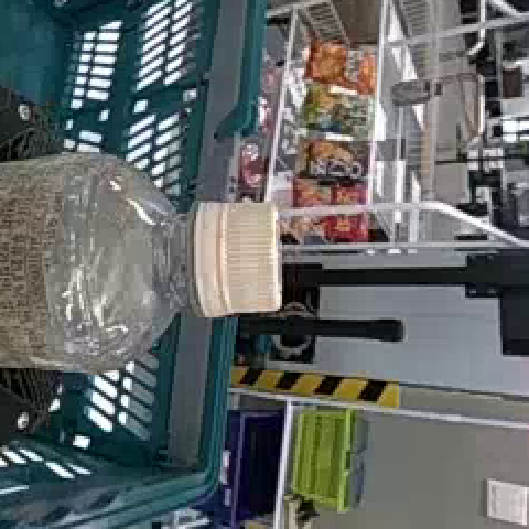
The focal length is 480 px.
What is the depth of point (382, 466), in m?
1.86
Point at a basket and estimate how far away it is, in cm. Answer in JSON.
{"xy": [329, 430], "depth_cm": 169.9}
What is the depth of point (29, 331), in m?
0.12
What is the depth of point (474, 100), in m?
7.56
